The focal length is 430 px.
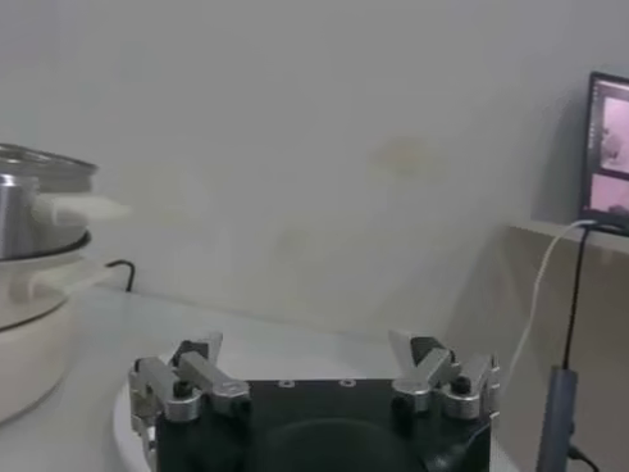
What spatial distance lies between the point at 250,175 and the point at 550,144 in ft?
1.675

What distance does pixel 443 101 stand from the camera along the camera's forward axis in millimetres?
719

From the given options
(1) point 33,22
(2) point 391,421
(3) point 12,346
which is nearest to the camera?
(2) point 391,421

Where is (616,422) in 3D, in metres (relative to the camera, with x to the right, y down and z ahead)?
(0.506, 0.313, 0.736)

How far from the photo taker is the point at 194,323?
2.087 feet

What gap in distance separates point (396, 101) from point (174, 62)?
36.7 cm

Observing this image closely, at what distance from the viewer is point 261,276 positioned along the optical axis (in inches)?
28.62

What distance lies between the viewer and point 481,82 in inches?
28.38

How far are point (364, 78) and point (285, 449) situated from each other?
0.664 m

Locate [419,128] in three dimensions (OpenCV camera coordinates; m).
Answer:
(0.173, -0.178, 0.720)

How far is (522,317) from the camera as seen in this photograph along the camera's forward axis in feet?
2.544

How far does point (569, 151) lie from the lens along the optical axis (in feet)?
2.454

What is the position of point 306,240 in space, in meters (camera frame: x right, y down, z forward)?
(-0.015, 0.008, 0.726)

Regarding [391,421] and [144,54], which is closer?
[391,421]

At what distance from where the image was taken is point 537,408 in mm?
774

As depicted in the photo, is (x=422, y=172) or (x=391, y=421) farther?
(x=422, y=172)

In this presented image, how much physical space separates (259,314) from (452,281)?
343 mm

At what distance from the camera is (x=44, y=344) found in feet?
1.155

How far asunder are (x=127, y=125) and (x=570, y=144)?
2.449 ft

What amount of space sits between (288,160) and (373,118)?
0.156 m

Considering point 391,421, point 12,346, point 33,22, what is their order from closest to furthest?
point 391,421 → point 12,346 → point 33,22

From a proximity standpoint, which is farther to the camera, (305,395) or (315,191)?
(315,191)

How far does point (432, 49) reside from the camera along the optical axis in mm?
707
